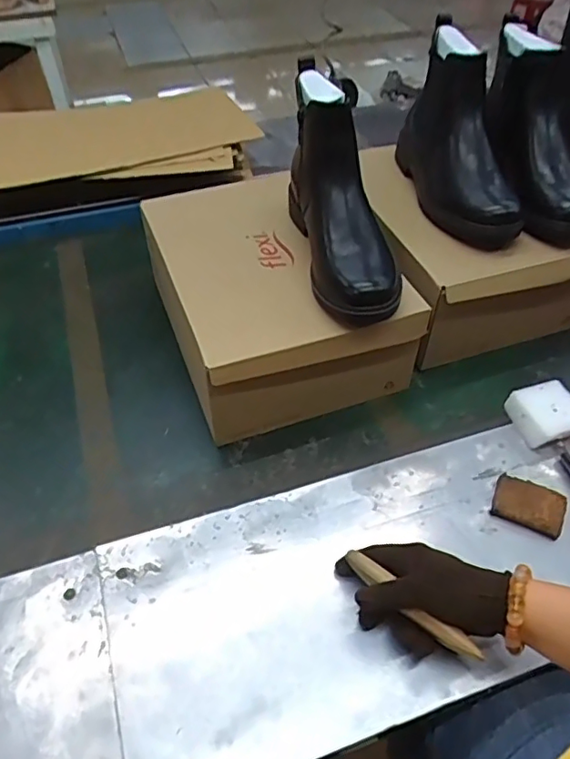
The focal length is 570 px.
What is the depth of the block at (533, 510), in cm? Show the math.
Edge pixels: (494, 491), (564, 520)
True span ~ 7.6 cm
Span in pixels = sqrt((564 - 494)**2 + (520 - 491)**2) = 76 px
Depth = focal length * true span / span in pixels = 570 * 7.6 / 76 = 57.0 cm
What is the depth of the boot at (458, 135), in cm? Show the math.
Edge pixels: (438, 15), (491, 251)
True span ~ 29.8 cm
Span in pixels = sqrt((491 - 438)**2 + (251 - 15)**2) = 242 px
Depth = focal length * true span / span in pixels = 570 * 29.8 / 242 = 70.2 cm
